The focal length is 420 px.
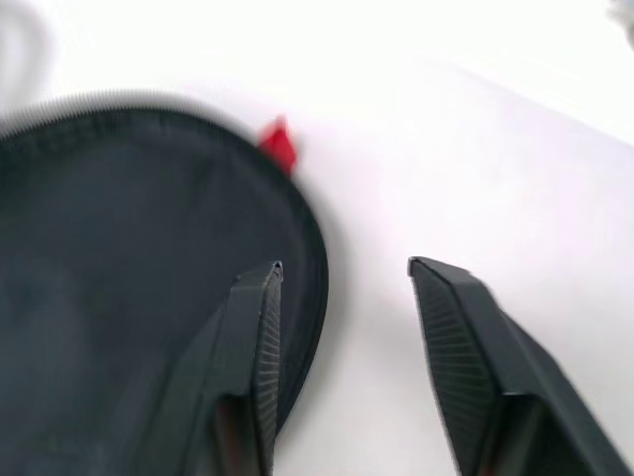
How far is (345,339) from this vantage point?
19.1 centimetres

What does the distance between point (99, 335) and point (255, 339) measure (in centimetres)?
15.0

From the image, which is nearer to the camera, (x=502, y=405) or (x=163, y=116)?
(x=502, y=405)

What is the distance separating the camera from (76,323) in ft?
0.614

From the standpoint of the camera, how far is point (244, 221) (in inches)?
8.63

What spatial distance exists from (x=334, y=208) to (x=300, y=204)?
0.022m

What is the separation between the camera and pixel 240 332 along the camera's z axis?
6.9 cm

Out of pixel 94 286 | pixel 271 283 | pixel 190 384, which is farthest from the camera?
pixel 94 286

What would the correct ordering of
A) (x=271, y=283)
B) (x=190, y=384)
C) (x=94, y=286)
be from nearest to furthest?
(x=190, y=384) → (x=271, y=283) → (x=94, y=286)

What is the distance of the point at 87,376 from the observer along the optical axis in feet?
0.576

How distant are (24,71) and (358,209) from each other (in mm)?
234

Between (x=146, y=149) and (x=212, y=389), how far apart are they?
20.4 cm

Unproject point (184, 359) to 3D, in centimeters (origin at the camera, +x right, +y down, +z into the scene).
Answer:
(-2.2, 2.0, 6.8)

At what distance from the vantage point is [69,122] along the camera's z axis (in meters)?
0.233

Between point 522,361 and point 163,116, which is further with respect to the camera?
point 163,116

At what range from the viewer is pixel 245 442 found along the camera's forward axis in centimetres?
6.7

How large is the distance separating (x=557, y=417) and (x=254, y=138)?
8.58 inches

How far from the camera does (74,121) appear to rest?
0.234 metres

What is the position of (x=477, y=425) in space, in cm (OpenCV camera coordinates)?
(2.6, 3.0, 6.8)

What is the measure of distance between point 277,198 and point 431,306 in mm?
149

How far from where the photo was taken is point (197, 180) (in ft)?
0.752

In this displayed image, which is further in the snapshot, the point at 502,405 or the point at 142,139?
the point at 142,139

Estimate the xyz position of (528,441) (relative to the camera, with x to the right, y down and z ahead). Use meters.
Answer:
(0.032, 0.030, 0.063)
